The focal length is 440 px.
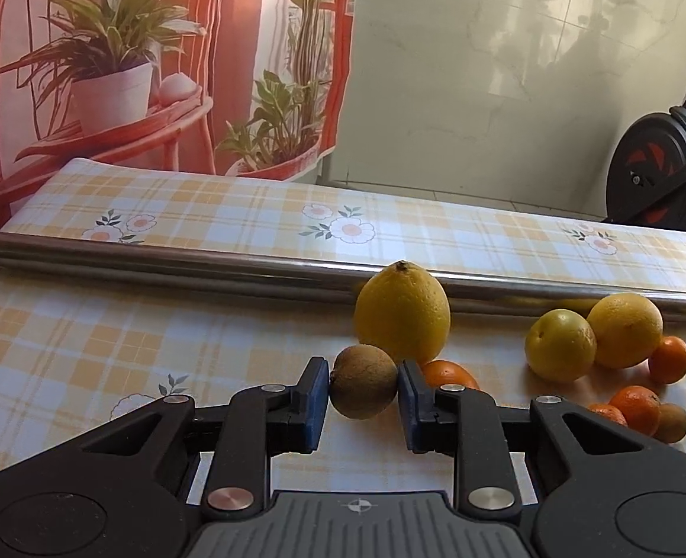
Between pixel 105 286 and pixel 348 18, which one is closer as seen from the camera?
pixel 105 286

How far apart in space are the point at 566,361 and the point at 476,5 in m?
1.199

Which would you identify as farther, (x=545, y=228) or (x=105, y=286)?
(x=545, y=228)

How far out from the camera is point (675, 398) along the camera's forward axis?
251 mm

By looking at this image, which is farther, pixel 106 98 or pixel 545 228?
pixel 106 98

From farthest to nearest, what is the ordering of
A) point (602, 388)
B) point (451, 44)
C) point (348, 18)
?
1. point (451, 44)
2. point (348, 18)
3. point (602, 388)

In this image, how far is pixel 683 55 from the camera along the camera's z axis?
107.3 cm

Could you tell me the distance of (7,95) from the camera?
0.373 m

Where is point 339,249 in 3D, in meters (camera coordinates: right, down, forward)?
(-0.003, -0.023, 0.345)

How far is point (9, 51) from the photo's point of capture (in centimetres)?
34.5

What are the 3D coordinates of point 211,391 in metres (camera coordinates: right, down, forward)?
(-0.072, 0.062, 0.231)

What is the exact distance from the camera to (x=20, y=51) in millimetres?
360

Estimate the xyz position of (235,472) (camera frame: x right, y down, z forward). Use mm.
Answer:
(-19, 33, 70)

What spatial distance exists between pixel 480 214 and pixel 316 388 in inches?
13.87

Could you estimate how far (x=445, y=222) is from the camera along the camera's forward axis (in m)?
0.400

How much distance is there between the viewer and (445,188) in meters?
1.440

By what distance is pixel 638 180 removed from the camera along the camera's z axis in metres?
1.097

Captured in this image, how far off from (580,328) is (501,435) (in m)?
0.197

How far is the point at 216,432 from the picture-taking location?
9.2 cm

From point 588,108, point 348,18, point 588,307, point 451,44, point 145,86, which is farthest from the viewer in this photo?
point 588,108

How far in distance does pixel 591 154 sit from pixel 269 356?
4.970ft

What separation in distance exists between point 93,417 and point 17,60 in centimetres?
43.6

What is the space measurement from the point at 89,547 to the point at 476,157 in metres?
1.472
